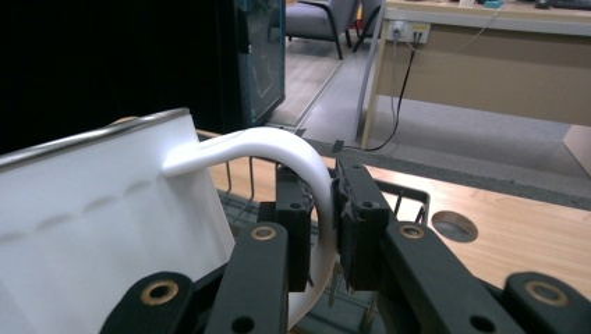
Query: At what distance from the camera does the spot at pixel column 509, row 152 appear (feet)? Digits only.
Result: 5.9
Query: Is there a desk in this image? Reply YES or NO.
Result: YES
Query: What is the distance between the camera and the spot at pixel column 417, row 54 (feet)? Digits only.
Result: 4.5
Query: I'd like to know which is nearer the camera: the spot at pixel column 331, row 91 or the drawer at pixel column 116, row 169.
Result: Not in frame
